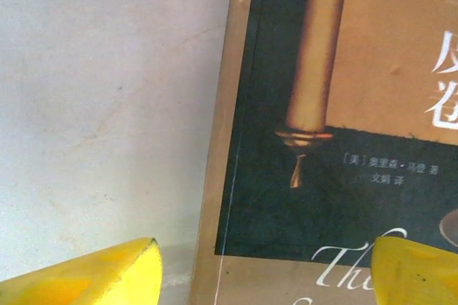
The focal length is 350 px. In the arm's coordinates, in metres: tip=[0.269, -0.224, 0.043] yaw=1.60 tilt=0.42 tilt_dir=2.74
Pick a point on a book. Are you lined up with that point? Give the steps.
Book: pixel (378, 112)
Where the gripper would land: (257, 234)
Error right in the image ≈ 0.037 m
Error up in the image ≈ 0.038 m
Image right, in the arm's axes = (cos(yaw), sin(yaw)) = (cos(1.60), sin(1.60)) = (-0.029, 1.000)
Image up, in the arm's axes = (-sin(yaw), cos(yaw)) = (-1.000, -0.029)
Move = error right × image right + error up × image up = 0.037 × (-0.029, 1.000) + 0.038 × (-1.000, -0.029) = (-0.039, 0.036) m
Target = tip + move = (0.269, -0.224) + (-0.039, 0.036) = (0.230, -0.188) m
Distance to move = √((-0.039)² + 0.036²) = 0.053 m
Lined up (within 0.02 m)? 0.053 ≥ 0.02, so no
